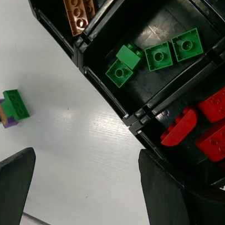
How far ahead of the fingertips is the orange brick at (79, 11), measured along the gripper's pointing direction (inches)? Around 10.3 inches to go.
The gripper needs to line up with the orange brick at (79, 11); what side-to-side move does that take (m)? About 0.019 metres to the left.
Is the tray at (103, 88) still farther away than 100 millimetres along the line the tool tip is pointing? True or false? true
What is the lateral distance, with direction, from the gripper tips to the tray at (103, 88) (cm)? It comes to 1.8 centimetres to the right.
